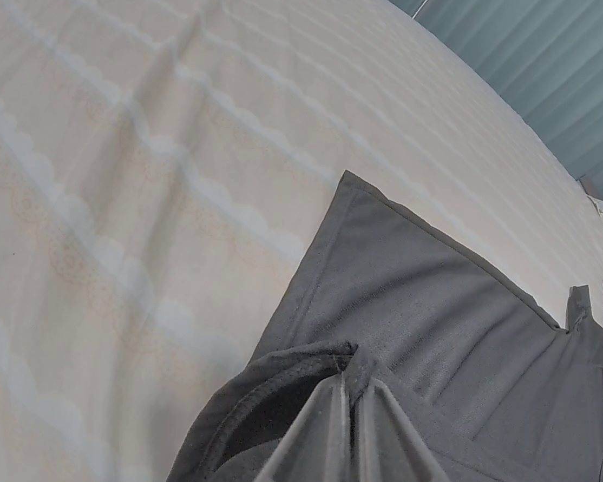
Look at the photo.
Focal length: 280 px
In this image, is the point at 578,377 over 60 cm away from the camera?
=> No
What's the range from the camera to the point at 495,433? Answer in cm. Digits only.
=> 16.6
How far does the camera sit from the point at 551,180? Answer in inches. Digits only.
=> 24.2
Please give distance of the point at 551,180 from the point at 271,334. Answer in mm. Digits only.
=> 905
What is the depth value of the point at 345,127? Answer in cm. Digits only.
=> 27.6
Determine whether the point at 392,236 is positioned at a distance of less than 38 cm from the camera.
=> Yes
